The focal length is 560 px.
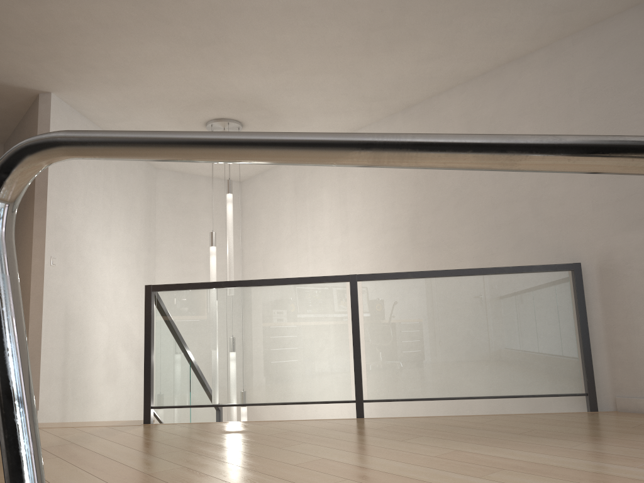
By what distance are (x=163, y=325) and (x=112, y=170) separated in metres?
2.34

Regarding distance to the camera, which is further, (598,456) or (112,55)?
(112,55)

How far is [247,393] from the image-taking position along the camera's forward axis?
3992 millimetres

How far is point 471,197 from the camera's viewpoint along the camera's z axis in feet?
15.5

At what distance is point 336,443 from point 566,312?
1909 millimetres

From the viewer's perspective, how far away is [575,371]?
3792 mm

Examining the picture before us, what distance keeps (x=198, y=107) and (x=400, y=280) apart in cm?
257

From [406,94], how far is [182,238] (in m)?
3.45

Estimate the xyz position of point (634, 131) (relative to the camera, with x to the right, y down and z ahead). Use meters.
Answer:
(2.10, -0.74, 3.75)

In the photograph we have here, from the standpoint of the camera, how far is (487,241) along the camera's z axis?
4572 millimetres

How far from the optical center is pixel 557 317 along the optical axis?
386 centimetres

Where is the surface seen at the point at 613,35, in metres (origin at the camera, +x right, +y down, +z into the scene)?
(2.04, -1.44, 3.90)

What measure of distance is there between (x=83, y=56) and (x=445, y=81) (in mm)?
2924

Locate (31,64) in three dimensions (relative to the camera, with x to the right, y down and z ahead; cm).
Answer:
(-221, -135, 424)

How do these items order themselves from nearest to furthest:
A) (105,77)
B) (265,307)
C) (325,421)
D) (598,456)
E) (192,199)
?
1. (598,456)
2. (325,421)
3. (265,307)
4. (105,77)
5. (192,199)

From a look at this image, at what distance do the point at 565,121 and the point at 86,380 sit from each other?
4557 mm

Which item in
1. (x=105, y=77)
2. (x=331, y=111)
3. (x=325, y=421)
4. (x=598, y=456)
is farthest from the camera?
(x=331, y=111)

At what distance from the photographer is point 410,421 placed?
3635 mm

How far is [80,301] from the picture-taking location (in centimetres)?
499

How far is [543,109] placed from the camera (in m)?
4.27

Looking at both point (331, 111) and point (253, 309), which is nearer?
point (253, 309)

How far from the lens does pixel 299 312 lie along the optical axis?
4.05 m

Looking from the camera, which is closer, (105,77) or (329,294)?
(329,294)
